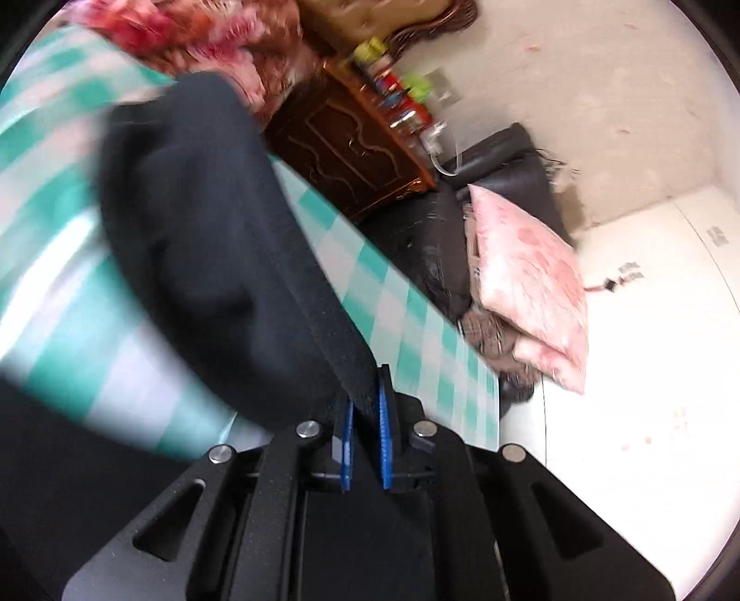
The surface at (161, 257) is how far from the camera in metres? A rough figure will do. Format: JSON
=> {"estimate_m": 0.16}
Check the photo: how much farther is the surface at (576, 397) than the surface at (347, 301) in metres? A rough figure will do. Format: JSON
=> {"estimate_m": 0.60}
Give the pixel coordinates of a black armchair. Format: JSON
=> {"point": [527, 187]}
